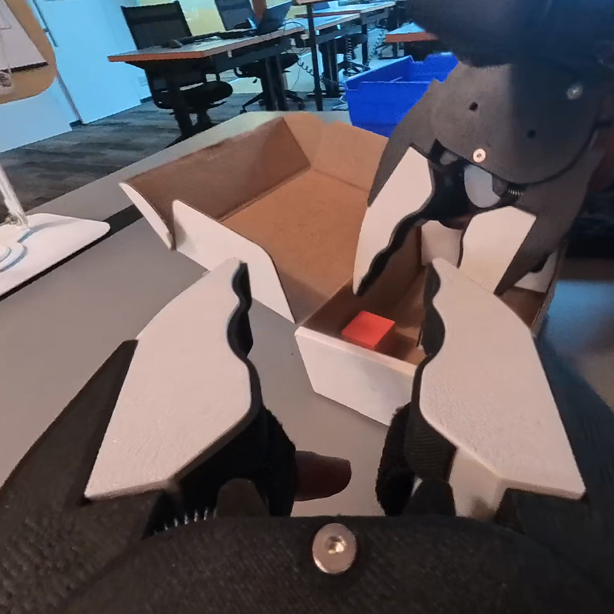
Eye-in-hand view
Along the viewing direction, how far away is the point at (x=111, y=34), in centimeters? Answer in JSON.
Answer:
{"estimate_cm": 457.2}
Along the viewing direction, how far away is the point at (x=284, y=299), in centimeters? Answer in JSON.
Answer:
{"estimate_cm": 20.2}
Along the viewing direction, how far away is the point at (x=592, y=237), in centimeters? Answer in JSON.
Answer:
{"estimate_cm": 28.1}
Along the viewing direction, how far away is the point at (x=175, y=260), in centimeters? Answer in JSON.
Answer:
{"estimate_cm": 38.8}
